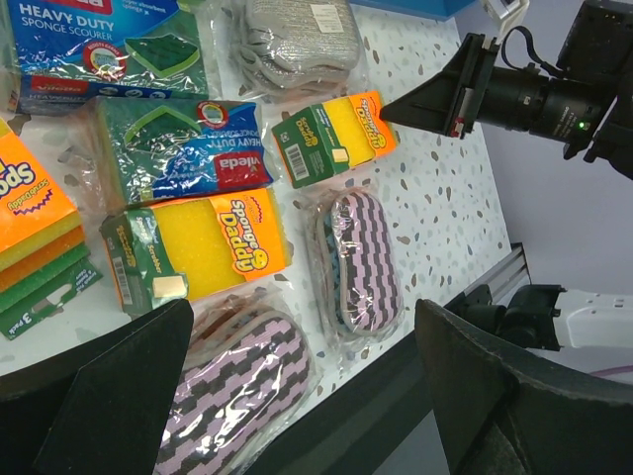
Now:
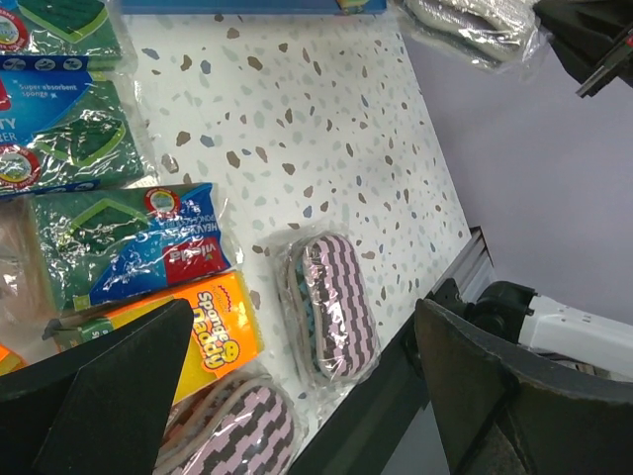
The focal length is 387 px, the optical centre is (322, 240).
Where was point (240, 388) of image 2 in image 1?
[263, 315]
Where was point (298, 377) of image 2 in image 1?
[321, 332]
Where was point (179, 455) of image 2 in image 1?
[199, 358]
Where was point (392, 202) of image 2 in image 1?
[433, 196]
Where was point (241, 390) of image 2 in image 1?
[264, 316]
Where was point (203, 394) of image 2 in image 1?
[227, 316]
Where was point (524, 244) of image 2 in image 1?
[567, 265]
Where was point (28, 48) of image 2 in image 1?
out of view
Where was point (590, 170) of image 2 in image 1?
out of view
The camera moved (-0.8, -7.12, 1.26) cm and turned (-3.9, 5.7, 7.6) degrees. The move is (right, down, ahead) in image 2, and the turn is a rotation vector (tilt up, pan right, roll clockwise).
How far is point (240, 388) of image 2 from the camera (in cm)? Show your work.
Match in image 1: (263, 315)
Lens distortion: small
With the camera's turn undone = (263, 315) rotated by (3.9, -5.7, -7.6) degrees = (233, 299)
Disparity in y = 299 - 388 = -89 px
Pixels from centre = 299 - 240 = 59 px
Depth = (focal length * move down - pixels from centre * move ahead) / disparity = (387 * (-7.12) - 59 * 1.26) / (-89) = (-2755.44 - 74.34) / (-89) = -2829.78 / (-89) = 31.8 cm
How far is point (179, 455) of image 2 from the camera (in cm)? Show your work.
Match in image 1: (199, 358)
Lens distortion: small
With the camera's turn undone = (199, 358) rotated by (3.9, -5.7, -7.6) degrees = (174, 351)
Disparity in y = 351 - 455 = -104 px
Pixels from centre = 351 - 240 = 111 px
Depth = (focal length * move down - pixels from centre * move ahead) / disparity = (387 * (-7.12) - 111 * 1.26) / (-104) = (-2755.44 - 139.86) / (-104) = -2895.3 / (-104) = 27.8 cm
